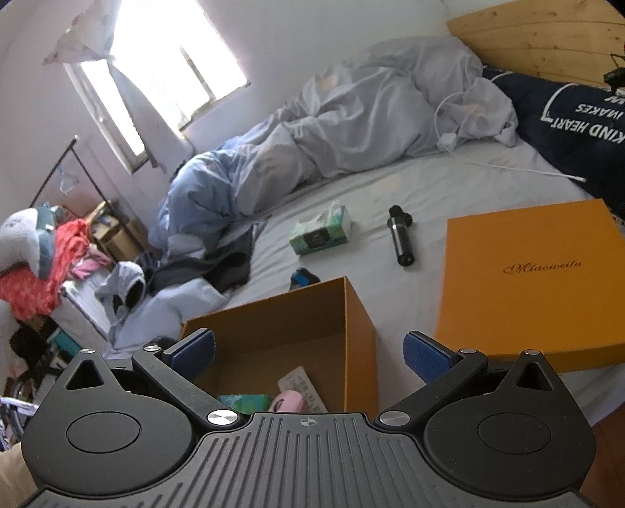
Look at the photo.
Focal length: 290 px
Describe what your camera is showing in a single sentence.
My gripper is in front of an unmade bed holding an open box, its orange lid and a few small items, with a bright window and a pile of clothes off to the left.

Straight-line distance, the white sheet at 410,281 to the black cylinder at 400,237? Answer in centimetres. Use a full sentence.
The distance from the white sheet at 410,281 to the black cylinder at 400,237 is 9.7 cm.

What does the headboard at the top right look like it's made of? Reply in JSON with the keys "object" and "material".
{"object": "headboard", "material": "wood"}

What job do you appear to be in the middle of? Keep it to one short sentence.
I seem to be putting small items into an open box or taking them out of it.

